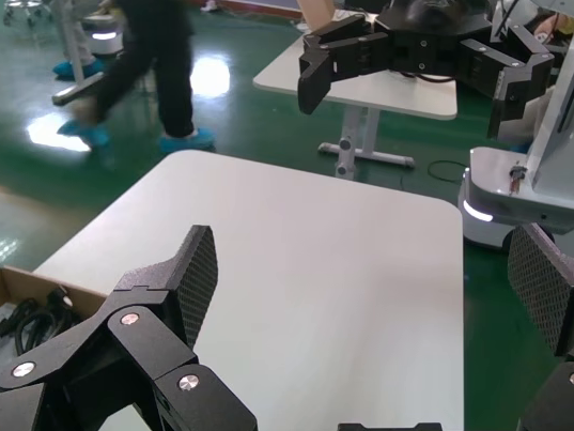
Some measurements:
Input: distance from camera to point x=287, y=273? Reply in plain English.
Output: Point x=287, y=273 sits 71 cm from the camera.
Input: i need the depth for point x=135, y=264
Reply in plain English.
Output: The depth of point x=135, y=264 is 72 cm.
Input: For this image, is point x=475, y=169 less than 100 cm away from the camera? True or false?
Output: False.
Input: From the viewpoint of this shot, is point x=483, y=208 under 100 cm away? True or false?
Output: False.
